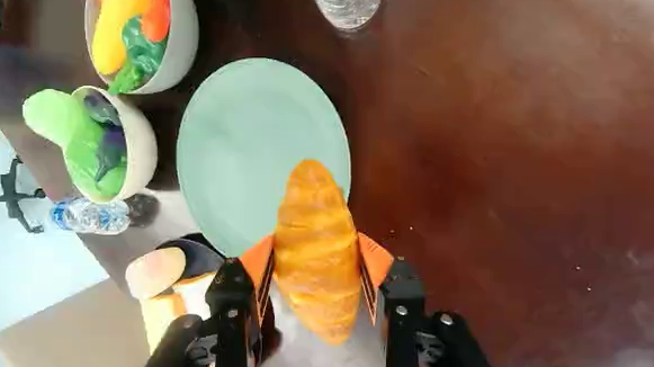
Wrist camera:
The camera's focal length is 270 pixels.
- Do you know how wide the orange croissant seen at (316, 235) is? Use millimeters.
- Around 52 millimeters, I'd say.
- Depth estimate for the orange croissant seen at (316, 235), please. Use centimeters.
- Depth: 16.7 centimeters.
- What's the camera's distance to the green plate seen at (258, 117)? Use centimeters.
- Depth: 32.1 centimeters.
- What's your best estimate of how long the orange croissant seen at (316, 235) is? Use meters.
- Roughly 0.120 meters at its longest.
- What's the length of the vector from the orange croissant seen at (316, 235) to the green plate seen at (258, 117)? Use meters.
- ~0.209 meters
